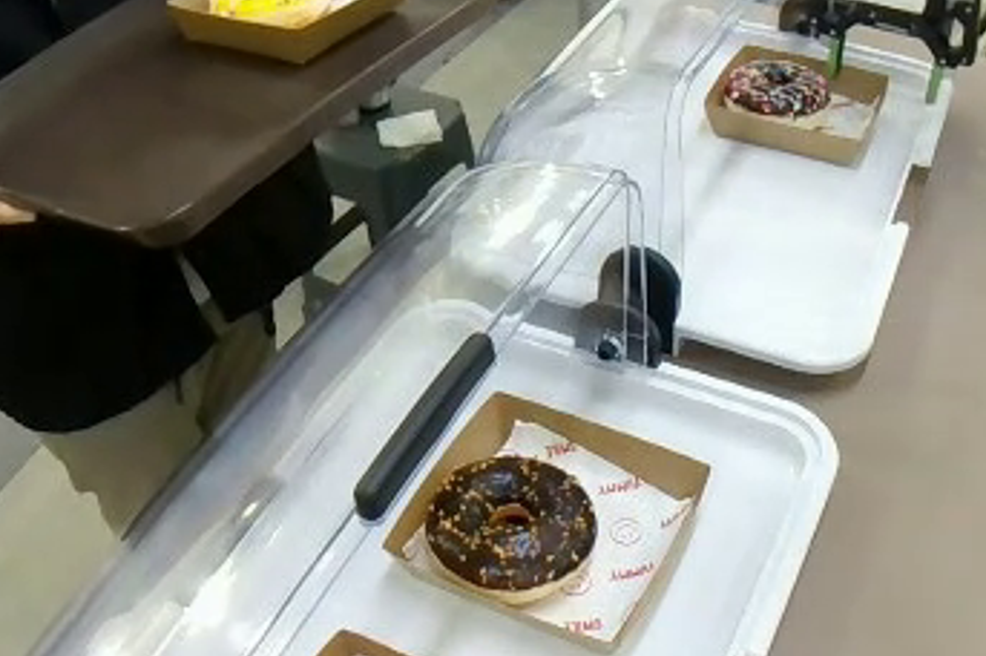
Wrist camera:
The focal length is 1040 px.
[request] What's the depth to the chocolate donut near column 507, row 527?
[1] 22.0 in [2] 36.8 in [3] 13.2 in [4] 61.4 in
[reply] [1]
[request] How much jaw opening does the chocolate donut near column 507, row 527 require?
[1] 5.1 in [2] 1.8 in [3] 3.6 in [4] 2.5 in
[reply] [3]
